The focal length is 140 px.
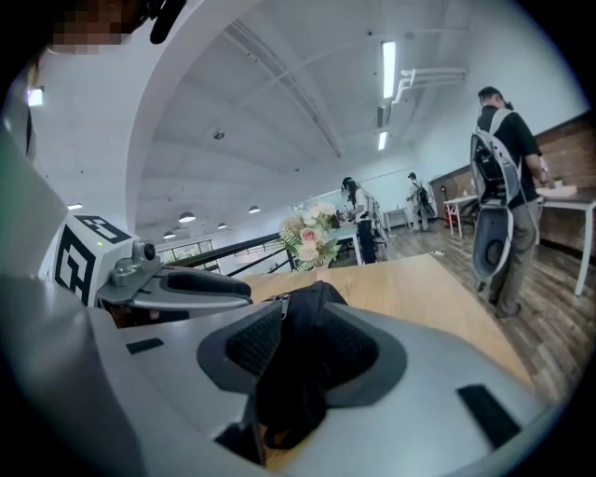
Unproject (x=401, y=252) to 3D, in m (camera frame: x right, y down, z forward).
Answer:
(2.041, 0.331, 2.450)

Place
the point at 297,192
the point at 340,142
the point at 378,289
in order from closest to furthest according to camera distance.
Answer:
1. the point at 378,289
2. the point at 340,142
3. the point at 297,192

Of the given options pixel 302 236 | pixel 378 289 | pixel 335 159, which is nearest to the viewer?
pixel 302 236

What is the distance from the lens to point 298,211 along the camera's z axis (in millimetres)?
325

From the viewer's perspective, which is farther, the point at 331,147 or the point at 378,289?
the point at 331,147

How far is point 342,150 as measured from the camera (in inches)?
188.38

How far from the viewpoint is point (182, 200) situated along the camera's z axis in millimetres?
4411

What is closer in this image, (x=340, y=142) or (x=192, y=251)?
(x=340, y=142)

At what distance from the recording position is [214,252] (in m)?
0.995

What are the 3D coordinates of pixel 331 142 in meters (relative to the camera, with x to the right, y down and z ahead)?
(1.005, -3.063, 4.000)

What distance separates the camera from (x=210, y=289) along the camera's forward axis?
12.7 cm

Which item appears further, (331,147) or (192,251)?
(192,251)

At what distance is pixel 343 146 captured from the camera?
451.8 cm

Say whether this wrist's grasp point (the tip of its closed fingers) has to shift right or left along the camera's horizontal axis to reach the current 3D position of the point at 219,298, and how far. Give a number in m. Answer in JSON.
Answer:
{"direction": "left", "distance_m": 0.061}

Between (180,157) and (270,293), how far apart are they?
4.301 m

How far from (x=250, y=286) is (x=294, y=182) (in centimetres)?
606.0

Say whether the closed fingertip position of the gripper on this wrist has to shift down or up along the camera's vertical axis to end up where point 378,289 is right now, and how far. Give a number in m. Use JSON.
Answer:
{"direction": "down", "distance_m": 0.118}

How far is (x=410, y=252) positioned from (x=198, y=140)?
17.131ft

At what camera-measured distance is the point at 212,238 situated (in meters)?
5.900

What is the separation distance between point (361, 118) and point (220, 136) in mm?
3559

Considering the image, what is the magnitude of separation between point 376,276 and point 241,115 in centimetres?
360.6

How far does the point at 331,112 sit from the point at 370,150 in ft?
9.200

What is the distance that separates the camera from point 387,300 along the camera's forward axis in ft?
1.095

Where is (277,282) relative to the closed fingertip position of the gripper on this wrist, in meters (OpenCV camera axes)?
(-0.118, 0.198, 0.628)

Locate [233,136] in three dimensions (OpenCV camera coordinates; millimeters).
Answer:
(-1646, -2469, 2843)

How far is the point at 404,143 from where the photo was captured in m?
3.824

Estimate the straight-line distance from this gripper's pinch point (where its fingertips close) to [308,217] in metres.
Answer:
0.227
